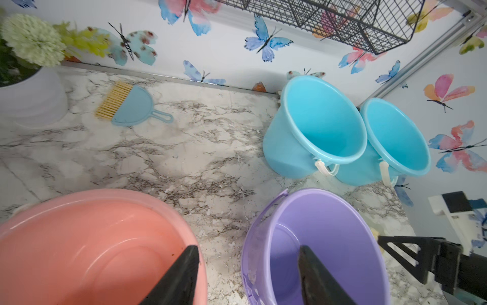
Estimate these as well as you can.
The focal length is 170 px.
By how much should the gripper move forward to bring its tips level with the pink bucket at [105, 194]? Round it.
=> 8 cm along the approach axis.
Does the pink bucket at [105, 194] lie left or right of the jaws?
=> Easy: left.
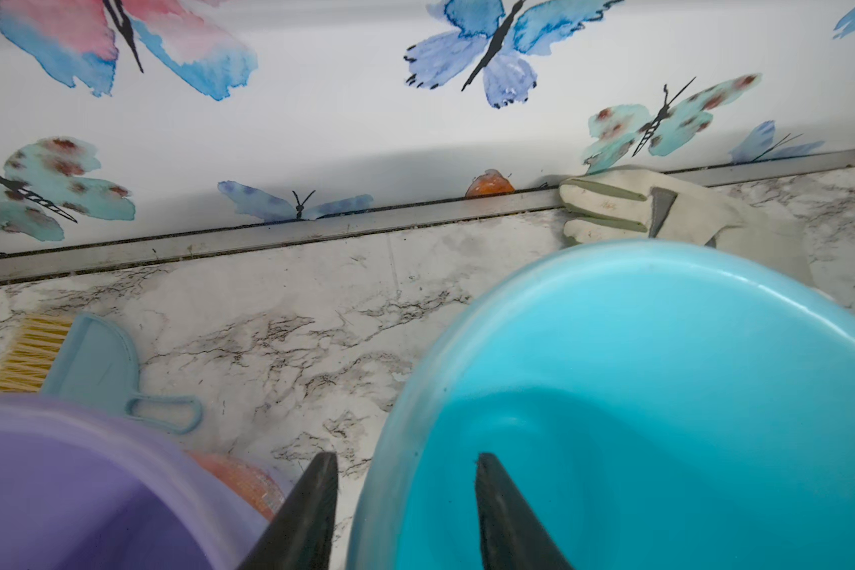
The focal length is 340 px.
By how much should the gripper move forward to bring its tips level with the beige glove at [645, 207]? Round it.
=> 28 cm along the approach axis.
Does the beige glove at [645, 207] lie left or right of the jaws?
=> Easy: right.
